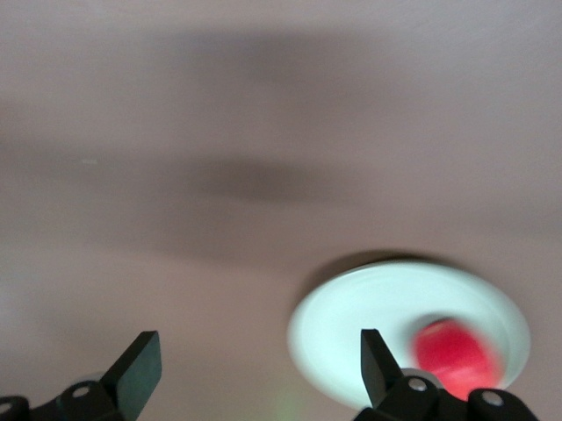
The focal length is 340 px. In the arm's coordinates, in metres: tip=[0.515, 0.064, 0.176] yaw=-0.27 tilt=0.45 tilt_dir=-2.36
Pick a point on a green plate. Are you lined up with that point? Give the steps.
Green plate: at (352, 325)
Where the gripper would land: (314, 184)
Offset right in the picture ≈ 0.051 m
Offset up in the picture ≈ -0.169 m
Picture right, in the arm's axes = (cos(yaw), sin(yaw)) = (cos(-0.27), sin(-0.27)) = (0.964, -0.267)
Picture up, in the arm's axes = (-sin(yaw), cos(yaw)) = (0.267, 0.964)
Move = offset right × picture right + offset up × picture up = 0.051 × (0.964, -0.267) + (-0.169) × (0.267, 0.964) = (0.004, -0.177) m
Target = tip + move = (0.515, 0.064) + (0.004, -0.177) = (0.519, -0.113) m
Distance to move = √(0.004² + (-0.177)²) = 0.177 m
Lined up (within 0.02 m)? 0.177 ≥ 0.02, so no
